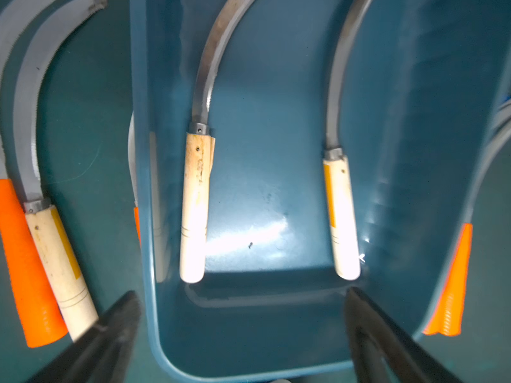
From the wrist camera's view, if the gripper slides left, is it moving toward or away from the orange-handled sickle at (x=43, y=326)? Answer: toward
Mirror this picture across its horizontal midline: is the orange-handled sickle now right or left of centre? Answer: left
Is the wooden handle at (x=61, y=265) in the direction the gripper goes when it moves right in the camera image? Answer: no
